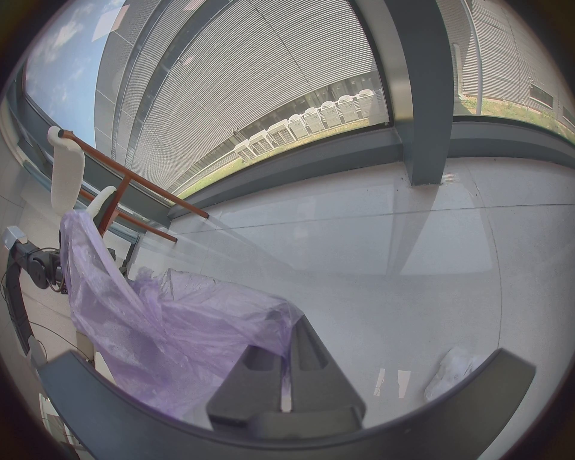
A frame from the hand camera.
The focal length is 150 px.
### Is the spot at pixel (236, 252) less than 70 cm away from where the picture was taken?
yes

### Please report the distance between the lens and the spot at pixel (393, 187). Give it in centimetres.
28.2 cm

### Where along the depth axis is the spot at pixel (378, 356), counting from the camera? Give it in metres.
0.179 m

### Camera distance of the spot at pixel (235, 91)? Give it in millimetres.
299 mm

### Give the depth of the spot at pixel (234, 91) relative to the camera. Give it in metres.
0.300 m

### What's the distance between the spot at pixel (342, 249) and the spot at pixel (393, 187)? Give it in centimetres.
17.2 cm

